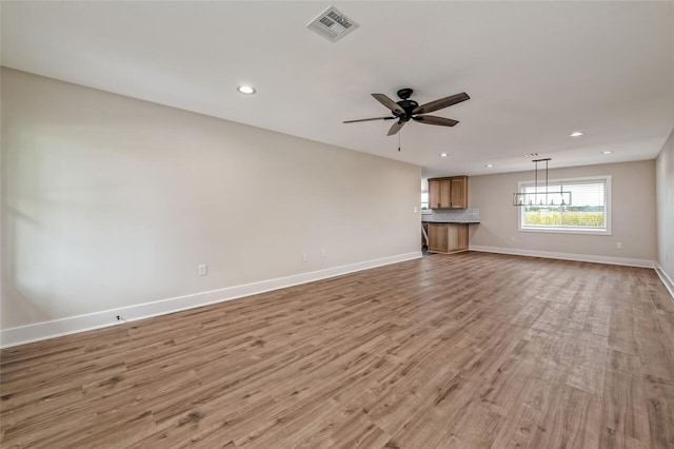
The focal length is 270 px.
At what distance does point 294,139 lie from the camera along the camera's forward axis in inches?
167

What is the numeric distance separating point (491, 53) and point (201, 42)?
2.17 metres

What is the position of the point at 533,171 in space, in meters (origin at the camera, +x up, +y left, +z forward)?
(1.40, -5.19, 7.05)

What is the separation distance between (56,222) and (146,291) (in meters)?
1.03

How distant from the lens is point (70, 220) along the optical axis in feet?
8.43

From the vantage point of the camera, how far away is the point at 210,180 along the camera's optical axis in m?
3.40

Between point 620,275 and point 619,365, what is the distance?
14.1 ft

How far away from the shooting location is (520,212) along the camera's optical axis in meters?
7.40

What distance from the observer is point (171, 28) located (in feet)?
5.95

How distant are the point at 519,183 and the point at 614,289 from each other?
3.95 meters

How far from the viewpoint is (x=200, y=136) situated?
333cm

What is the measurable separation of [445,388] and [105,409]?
6.93ft

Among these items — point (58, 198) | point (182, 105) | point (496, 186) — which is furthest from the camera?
point (496, 186)

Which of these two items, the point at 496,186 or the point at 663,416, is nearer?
the point at 663,416

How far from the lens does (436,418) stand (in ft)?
4.95

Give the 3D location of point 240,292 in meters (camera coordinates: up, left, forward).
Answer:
(-0.93, 1.32, 3.65)

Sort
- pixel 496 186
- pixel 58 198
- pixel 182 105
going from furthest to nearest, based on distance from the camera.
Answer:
pixel 496 186 > pixel 182 105 > pixel 58 198

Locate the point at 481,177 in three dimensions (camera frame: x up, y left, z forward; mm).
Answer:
(1409, -4355, 8031)

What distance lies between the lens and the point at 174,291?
124 inches

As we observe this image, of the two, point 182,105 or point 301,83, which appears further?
point 182,105

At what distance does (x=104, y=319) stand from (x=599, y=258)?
9233 millimetres

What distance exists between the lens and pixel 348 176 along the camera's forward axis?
5094 mm

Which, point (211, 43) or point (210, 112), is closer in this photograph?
point (211, 43)
